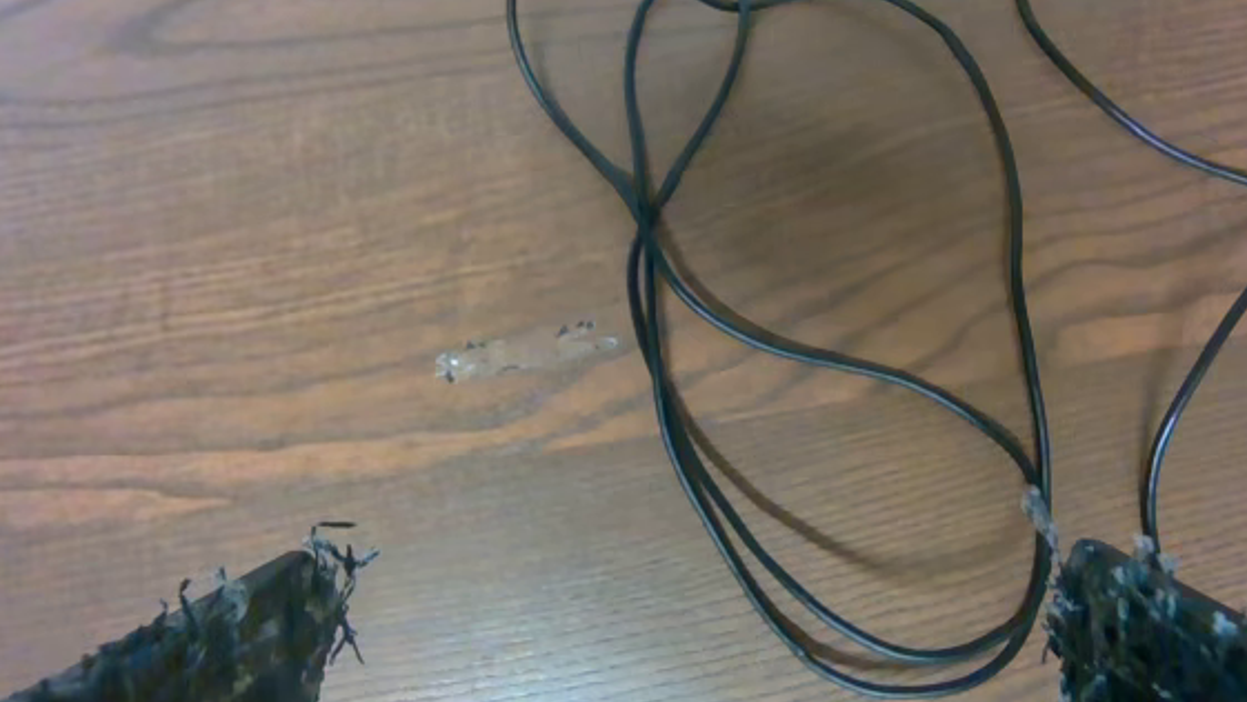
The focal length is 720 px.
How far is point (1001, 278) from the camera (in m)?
0.32
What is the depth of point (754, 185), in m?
0.34
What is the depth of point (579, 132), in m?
0.34
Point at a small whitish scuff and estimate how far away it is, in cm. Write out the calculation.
Pixel: (543, 347)
Opposite edges: (437, 367), (612, 335)
Apparent span = √((612 - 437)² + (367 - 335)²) = 178 px
Real span ≈ 8.0 cm
Depth = focal length × real span / apparent span = 720 × 8.0 / 178 = 32.4 cm
